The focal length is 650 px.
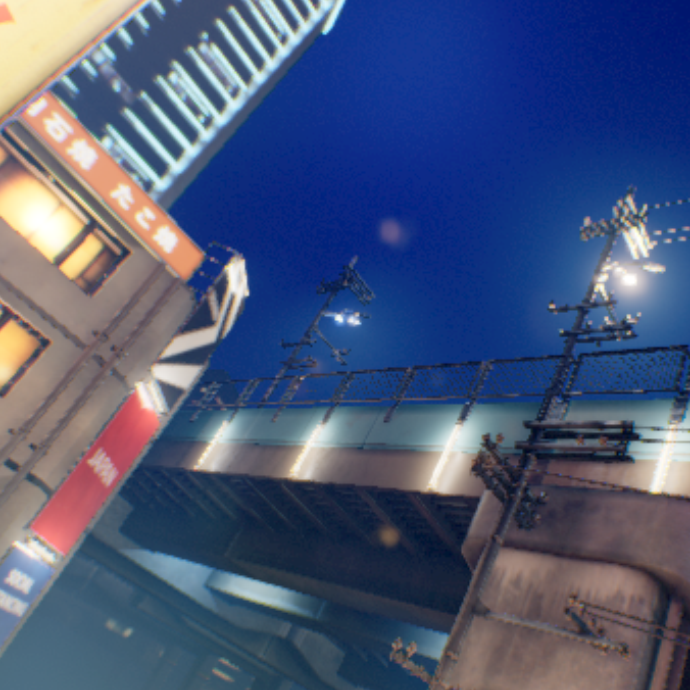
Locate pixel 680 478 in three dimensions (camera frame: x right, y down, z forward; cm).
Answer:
(593, 239, 1094)

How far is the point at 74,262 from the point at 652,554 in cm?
1401

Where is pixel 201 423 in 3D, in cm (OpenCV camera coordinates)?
(-518, 302, 2408)

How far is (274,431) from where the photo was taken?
67.2 feet

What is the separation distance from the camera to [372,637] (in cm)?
2371

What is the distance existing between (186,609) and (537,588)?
2725 cm

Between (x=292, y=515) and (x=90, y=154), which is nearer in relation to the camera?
(x=90, y=154)

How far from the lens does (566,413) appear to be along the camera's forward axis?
44.6 feet

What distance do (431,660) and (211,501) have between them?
33.5ft

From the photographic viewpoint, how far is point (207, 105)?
171 feet

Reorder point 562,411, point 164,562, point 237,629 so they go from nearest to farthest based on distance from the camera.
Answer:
point 562,411 → point 164,562 → point 237,629

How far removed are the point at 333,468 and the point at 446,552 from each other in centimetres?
389

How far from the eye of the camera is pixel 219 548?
2414cm

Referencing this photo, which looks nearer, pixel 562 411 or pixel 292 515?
pixel 562 411

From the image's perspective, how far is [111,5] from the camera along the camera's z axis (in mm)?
5804

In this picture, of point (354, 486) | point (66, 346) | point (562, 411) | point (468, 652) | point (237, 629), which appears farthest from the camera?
point (237, 629)

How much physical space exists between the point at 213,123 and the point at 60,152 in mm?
38770

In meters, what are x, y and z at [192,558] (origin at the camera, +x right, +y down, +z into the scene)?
(-6.41, 9.23, 27.56)

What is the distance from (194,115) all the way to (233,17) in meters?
9.46

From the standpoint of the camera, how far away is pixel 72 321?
15.5 metres

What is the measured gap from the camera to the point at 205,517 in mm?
26217

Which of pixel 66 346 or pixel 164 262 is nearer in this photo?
pixel 66 346

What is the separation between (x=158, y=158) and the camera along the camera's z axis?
4888 cm
